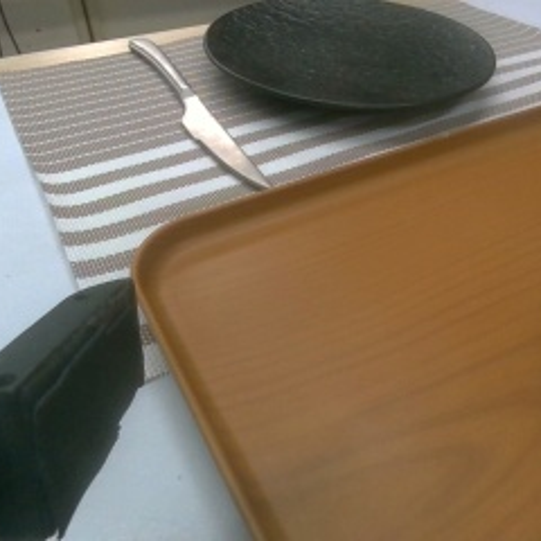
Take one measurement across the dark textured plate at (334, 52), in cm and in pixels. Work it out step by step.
True size: about 20.0 cm
Opposite edges: (208, 54), (492, 54)
Size in pixels = 492 - 208 = 284 px
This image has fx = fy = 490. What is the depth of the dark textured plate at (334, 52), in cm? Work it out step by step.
Depth = focal length * true size / size in pixels = 490 * 20.0 / 284 = 34.5 cm
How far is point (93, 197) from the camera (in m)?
0.248
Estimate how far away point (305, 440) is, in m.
0.160
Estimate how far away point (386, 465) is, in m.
0.155
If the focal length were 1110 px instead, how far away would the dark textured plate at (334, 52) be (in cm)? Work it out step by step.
Depth = focal length * true size / size in pixels = 1110 * 20.0 / 284 = 78.2 cm
